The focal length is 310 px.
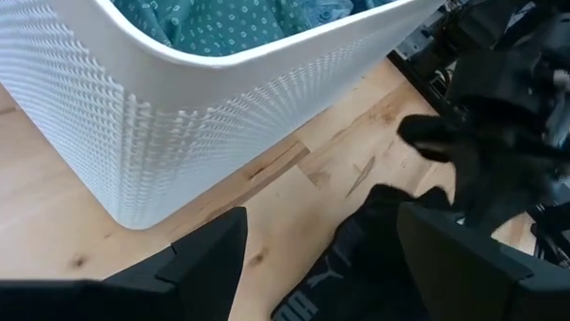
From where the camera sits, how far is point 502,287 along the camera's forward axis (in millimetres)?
58

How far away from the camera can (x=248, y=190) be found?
332mm

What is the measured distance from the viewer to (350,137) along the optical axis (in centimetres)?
44.4

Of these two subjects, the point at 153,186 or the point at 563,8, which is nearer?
the point at 153,186

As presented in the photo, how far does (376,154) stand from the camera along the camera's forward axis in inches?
17.83

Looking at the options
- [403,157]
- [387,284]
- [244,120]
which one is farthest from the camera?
[403,157]

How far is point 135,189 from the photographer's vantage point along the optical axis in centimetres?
17.1

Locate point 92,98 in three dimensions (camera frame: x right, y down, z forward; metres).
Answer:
(-0.075, -0.024, 0.124)

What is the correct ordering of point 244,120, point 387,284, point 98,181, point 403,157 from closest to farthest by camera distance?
point 244,120, point 98,181, point 387,284, point 403,157

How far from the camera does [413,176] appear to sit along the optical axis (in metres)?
0.47

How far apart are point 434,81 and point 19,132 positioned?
0.61 meters

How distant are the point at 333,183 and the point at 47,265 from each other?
28.8 cm

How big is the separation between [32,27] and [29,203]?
0.17 meters

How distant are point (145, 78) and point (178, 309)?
2.49 inches

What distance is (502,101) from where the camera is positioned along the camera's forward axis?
20.0cm

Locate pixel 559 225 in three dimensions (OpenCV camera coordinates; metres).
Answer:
(0.492, 0.116, 0.542)

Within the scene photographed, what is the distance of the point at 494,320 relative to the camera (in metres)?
0.06

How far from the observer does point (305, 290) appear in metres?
0.28

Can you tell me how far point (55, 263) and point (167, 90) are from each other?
0.709 ft

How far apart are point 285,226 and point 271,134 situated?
0.358 ft

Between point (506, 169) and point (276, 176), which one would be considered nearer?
point (506, 169)

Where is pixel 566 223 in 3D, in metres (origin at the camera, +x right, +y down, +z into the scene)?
(0.498, 0.111, 0.535)

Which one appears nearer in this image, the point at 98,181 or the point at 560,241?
the point at 98,181
